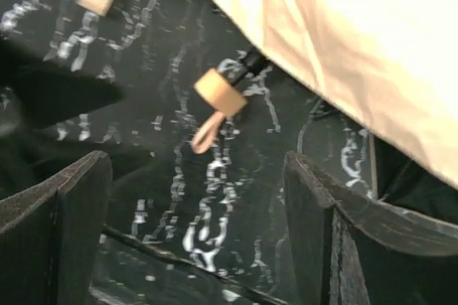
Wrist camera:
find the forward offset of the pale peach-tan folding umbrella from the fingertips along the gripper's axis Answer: About 6.8 centimetres.
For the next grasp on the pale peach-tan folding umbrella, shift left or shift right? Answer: Right, judging by the image.
